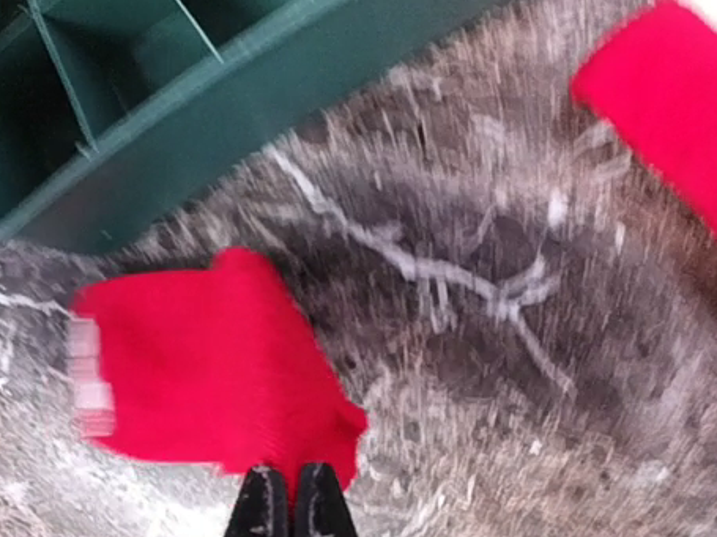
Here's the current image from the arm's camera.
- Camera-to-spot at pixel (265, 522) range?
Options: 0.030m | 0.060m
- 0.060m
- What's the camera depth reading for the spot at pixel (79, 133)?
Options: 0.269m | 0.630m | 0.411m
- 0.269m
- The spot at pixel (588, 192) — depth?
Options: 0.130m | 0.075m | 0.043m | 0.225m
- 0.225m
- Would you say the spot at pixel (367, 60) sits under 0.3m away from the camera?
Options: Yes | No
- Yes
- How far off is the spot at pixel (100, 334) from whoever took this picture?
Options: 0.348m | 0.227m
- 0.227m
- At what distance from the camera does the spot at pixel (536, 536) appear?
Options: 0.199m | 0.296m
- 0.199m
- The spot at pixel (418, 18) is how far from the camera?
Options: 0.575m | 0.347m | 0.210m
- 0.210m
